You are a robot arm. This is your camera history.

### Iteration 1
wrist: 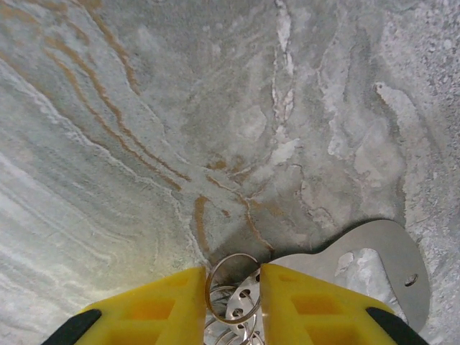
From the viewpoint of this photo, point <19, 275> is 74 mm away.
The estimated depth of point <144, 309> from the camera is 73 mm.

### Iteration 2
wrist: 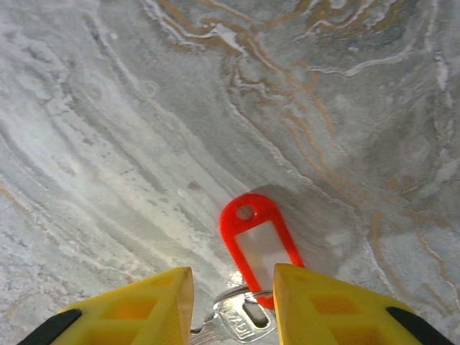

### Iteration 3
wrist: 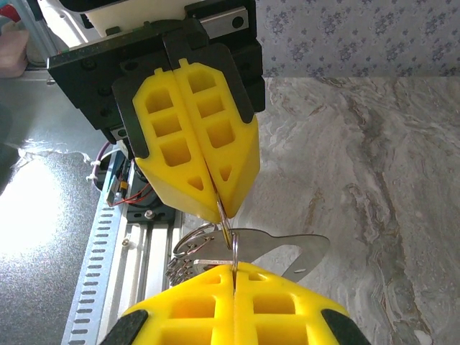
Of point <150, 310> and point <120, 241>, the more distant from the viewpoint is point <120, 241>.
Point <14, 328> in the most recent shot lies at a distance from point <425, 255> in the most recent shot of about 534 mm.

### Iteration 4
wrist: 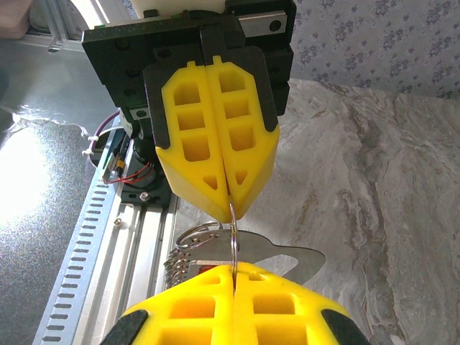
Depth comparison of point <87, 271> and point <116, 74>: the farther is point <87, 271>.
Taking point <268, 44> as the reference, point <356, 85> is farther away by 576 mm.
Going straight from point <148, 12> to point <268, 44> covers 65 mm.

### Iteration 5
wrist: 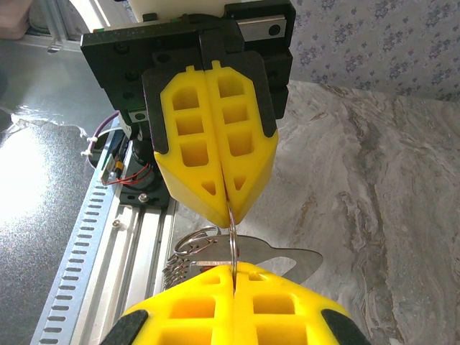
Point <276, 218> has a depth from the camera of 424 mm.
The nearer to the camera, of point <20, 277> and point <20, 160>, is point <20, 277>.

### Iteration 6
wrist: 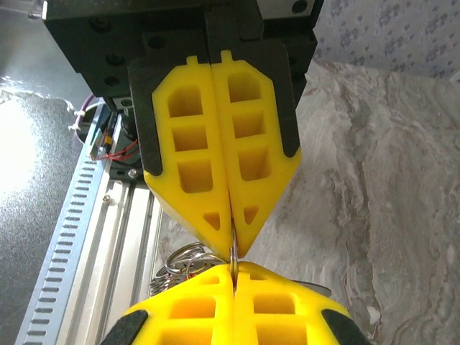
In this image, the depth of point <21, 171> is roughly 386 mm.
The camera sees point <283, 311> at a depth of 73 mm.
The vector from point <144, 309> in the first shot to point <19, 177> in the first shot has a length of 44 mm.
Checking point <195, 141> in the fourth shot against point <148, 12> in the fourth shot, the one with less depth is point <195, 141> in the fourth shot.
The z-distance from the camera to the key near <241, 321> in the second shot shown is 112 mm.
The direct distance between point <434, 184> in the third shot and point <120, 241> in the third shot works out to 506 mm.
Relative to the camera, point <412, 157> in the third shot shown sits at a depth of 501 mm.
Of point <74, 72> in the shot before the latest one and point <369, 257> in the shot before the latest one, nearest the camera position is point <369, 257> in the shot before the latest one.
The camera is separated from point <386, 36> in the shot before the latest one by 619 mm.
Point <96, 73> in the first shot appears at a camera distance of 58 mm.
